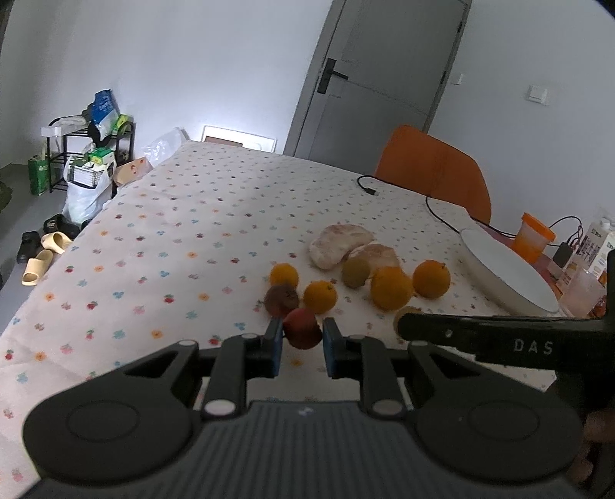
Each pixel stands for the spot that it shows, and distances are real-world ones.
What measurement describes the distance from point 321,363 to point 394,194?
0.483 m

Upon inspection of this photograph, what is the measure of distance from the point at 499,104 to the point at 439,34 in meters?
0.739

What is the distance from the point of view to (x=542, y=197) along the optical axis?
852mm

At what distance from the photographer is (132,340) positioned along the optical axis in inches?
5.74

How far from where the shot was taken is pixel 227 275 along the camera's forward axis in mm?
225

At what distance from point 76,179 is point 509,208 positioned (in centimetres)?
220.8

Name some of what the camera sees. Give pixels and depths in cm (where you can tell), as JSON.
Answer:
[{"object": "orange chair", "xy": [434, 169], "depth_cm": 85.7}, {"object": "dark purple fruit", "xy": [281, 298], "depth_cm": 19.3}, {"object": "red fruit", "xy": [303, 329], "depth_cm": 14.1}, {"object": "black cable", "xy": [443, 221]}, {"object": "orange cup", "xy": [532, 238], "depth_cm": 50.7}, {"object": "white round plate", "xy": [507, 275]}]

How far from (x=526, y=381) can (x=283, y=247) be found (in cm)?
29.4

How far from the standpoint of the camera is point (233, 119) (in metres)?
1.567

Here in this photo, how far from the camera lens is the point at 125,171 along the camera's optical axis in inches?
54.11

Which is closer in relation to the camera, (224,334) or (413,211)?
(224,334)

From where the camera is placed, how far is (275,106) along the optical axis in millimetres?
1556

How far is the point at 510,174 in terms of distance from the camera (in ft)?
3.380

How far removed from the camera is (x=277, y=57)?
4.537 feet

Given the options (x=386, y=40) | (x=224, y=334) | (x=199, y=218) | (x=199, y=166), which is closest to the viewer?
(x=224, y=334)

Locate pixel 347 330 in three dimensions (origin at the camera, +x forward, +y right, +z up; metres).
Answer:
(0.213, 0.032, -0.057)

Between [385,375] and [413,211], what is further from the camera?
[413,211]

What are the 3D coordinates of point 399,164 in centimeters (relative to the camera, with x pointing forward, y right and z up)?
(78.1, 27.4, 27.1)
